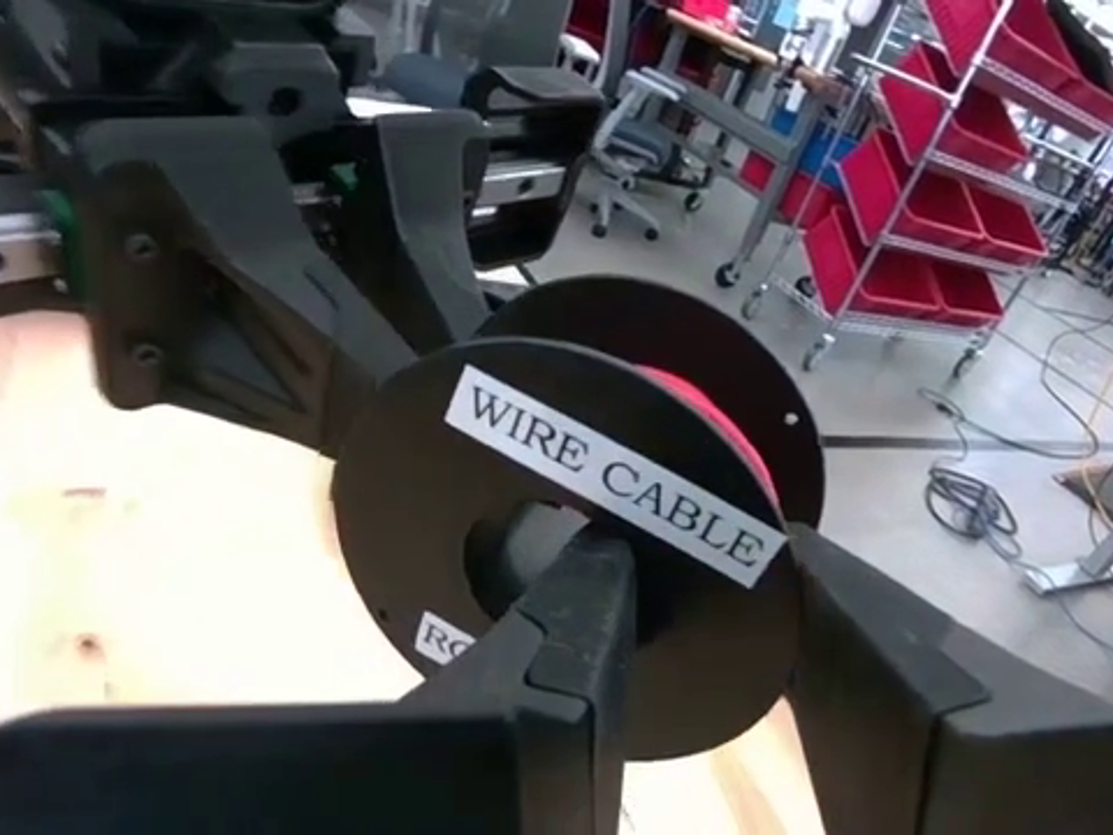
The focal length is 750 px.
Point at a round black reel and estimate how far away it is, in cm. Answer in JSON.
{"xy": [617, 314], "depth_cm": 12.4}
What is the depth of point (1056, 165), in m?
3.416
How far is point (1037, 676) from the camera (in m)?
0.064
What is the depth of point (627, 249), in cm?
338.9
